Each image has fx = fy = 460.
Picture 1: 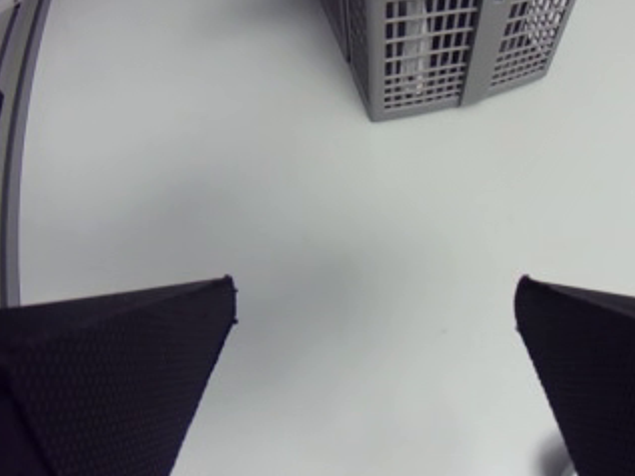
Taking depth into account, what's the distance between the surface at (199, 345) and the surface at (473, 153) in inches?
9.7

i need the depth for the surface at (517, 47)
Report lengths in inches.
10.2

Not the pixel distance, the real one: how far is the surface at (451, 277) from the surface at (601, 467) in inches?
7.8

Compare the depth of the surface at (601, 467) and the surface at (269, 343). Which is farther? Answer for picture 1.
surface at (269, 343)

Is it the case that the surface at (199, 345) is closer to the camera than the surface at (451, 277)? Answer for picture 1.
Yes

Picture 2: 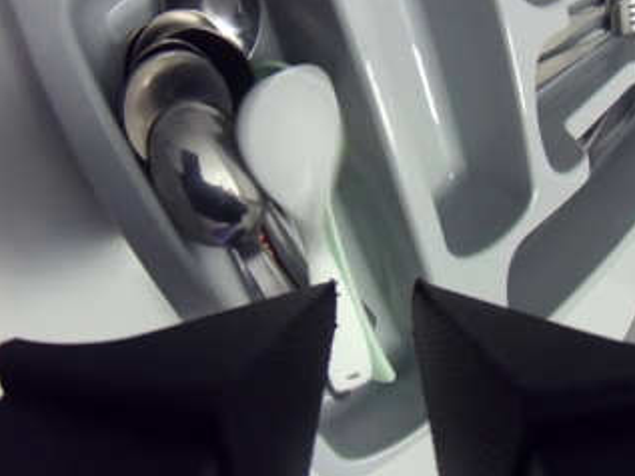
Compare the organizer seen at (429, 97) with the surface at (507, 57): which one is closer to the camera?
surface at (507, 57)

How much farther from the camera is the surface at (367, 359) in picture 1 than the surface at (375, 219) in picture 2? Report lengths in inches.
4.0

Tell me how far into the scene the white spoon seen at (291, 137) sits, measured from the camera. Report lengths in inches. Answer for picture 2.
4.4

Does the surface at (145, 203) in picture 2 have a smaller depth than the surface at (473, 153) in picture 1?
Yes

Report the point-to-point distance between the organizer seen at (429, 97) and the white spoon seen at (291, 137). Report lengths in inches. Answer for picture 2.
2.6

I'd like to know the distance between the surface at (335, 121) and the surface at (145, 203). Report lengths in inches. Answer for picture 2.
2.1

